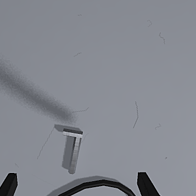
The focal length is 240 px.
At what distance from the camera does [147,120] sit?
0.665 feet

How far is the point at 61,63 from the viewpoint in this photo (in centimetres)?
18.7

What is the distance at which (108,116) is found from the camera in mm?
201

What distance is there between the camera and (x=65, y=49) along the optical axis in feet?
0.604

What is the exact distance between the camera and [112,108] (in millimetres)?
199

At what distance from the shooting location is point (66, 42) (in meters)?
0.183

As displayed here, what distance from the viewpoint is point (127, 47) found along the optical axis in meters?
0.186

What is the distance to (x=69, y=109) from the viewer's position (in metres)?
0.198

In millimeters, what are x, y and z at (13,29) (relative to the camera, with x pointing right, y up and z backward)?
(-65, 52, -179)

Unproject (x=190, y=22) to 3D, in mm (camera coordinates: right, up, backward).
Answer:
(69, 56, -182)

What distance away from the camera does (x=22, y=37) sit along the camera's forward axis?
0.593 ft
